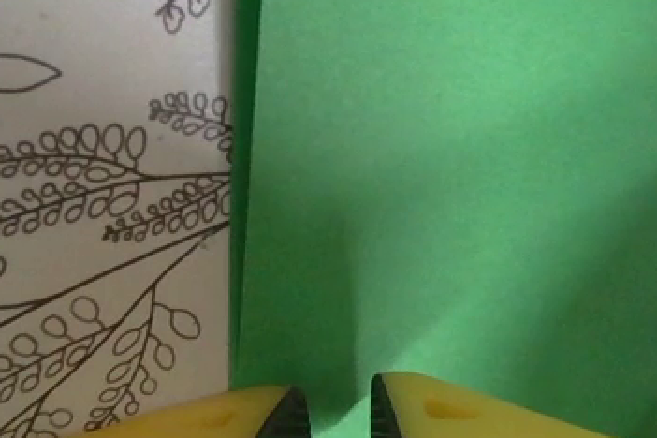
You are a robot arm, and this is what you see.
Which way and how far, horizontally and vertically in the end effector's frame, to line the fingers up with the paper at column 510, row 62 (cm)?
Right 2.4 cm, then up 3.9 cm.

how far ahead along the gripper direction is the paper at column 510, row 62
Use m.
0.021 m.

